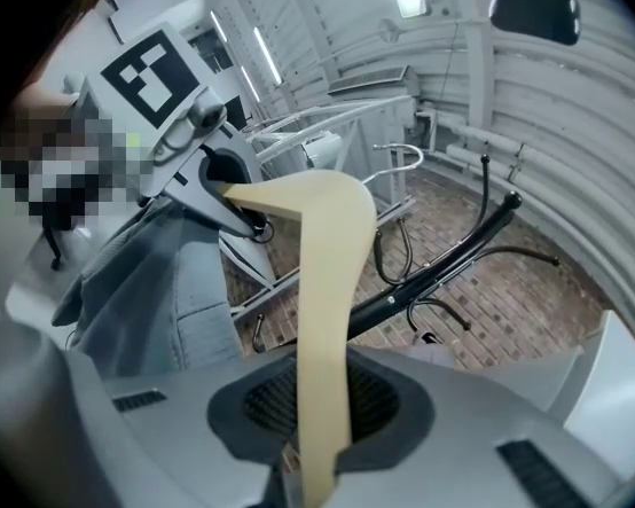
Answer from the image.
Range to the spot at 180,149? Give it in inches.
around 4.1 in
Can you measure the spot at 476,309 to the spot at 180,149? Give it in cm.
around 98.9 cm
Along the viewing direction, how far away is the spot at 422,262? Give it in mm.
around 812 mm
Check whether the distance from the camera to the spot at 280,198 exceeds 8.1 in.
nope
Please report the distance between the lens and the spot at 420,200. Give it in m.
around 1.076 m
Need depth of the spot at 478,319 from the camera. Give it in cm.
around 54.9 cm
